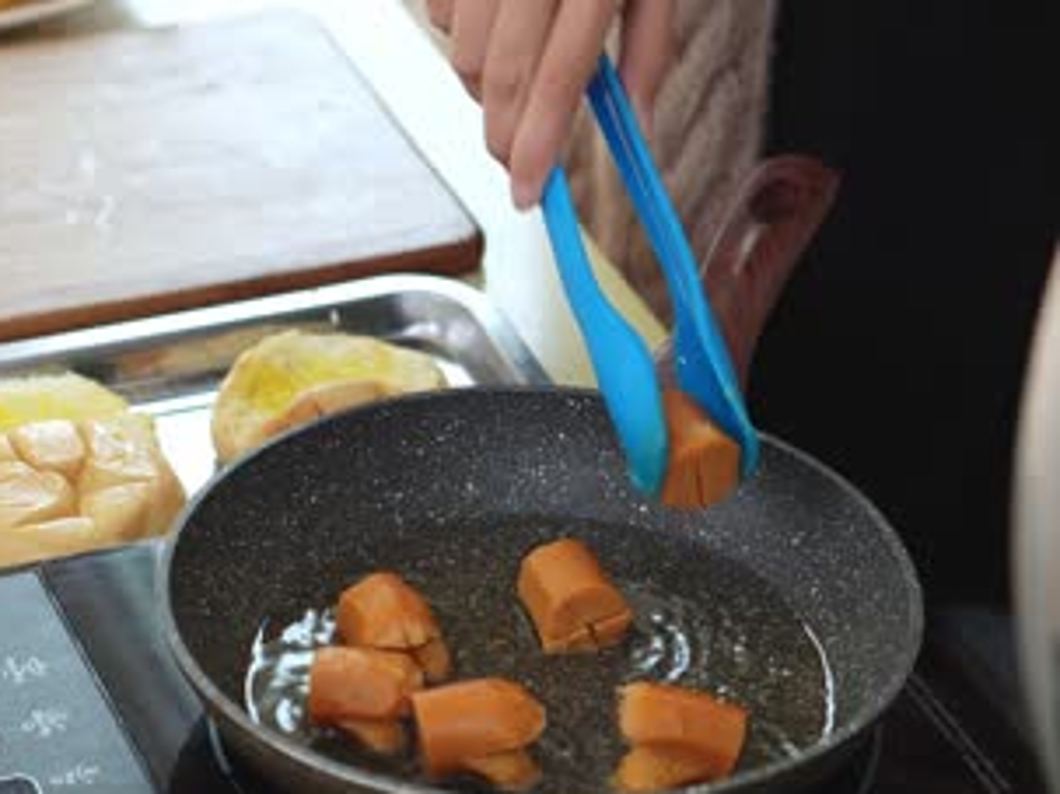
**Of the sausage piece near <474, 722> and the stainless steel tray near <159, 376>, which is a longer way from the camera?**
The stainless steel tray

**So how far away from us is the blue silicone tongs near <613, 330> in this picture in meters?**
1.37 m

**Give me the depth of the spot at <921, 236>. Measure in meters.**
1.88 m

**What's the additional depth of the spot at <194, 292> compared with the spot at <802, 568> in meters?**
0.28 m

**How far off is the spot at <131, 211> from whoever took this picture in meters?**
1.74 m

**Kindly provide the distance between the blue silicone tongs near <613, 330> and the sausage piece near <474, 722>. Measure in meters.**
0.16 m

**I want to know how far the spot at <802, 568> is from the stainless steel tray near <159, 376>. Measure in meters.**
0.34 m

